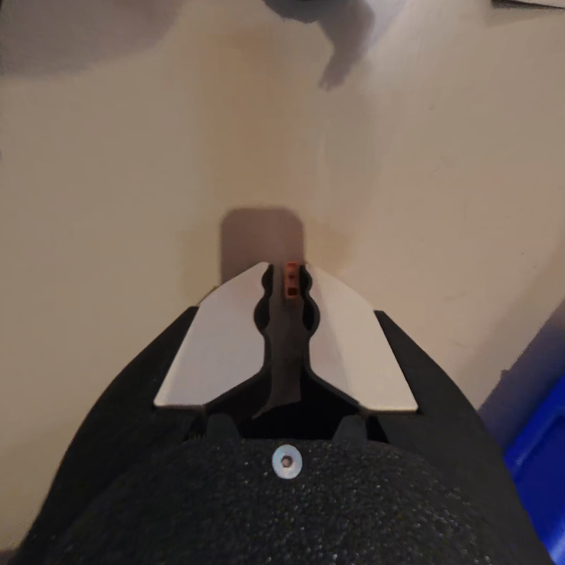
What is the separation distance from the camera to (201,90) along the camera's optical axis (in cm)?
15.5

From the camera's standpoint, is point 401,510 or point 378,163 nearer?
point 401,510

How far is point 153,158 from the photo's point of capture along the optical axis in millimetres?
152

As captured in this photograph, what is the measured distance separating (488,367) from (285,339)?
0.385ft

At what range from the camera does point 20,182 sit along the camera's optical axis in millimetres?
151

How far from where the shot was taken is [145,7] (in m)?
0.16

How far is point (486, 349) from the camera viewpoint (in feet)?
0.48

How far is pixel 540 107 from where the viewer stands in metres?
0.15

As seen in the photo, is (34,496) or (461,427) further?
(34,496)

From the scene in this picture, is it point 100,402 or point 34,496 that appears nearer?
point 100,402

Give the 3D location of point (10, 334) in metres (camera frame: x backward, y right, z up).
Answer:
(-0.145, -0.151, -0.029)

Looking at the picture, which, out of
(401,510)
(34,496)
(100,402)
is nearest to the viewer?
(401,510)

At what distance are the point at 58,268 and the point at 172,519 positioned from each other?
0.16 m

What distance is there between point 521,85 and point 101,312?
0.28 metres

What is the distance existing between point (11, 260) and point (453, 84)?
0.918 feet

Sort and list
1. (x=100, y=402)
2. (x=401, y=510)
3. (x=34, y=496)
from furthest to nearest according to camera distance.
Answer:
1. (x=34, y=496)
2. (x=100, y=402)
3. (x=401, y=510)

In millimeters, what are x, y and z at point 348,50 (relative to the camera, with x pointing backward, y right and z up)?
(-156, 40, 141)

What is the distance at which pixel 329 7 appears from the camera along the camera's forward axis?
158mm

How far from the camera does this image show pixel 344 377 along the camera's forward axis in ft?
0.23

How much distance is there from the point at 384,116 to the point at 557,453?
0.19 metres

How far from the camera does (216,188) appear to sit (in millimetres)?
151

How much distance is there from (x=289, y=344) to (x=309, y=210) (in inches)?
3.08

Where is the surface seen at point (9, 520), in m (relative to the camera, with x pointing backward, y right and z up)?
(-0.138, -0.144, -0.126)
